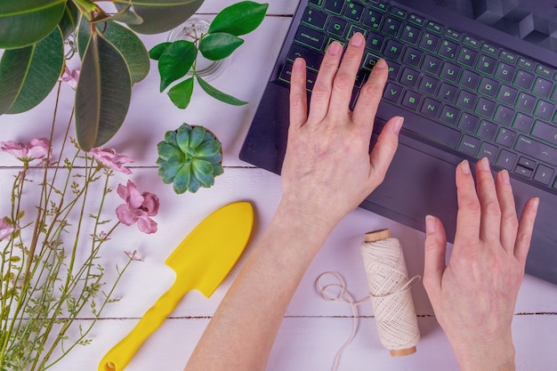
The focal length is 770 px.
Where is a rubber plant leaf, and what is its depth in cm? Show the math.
Location: (101, 93)
Opposite edges: (94, 147), (106, 39)
Span in the image = sqrt((106 - 94)**2 + (147 - 39)**2) = 109 px
Physical span ~ 8.0 cm
Distance = focal length * physical span / span in the image = 770 * 8.0 / 109 = 56.5 cm
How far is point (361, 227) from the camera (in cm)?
83.0
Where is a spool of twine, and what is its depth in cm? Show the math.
Location: (391, 293)
Opposite edges: (377, 230), (404, 355)
Span in the image = sqrt((404 - 377)**2 + (355 - 230)**2) = 128 px
Physical span ~ 13.2 cm
Distance = focal length * physical span / span in the image = 770 * 13.2 / 128 = 79.4 cm
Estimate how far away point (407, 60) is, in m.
0.773
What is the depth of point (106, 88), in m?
0.569
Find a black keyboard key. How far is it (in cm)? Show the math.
Location: (306, 55)
Opposite edges: (290, 49), (320, 62)
Span in the image = sqrt((320 - 290)**2 + (62 - 49)**2) = 33 px
Physical span ~ 3.3 cm
Distance = focal length * physical span / span in the image = 770 * 3.3 / 33 = 77.0 cm
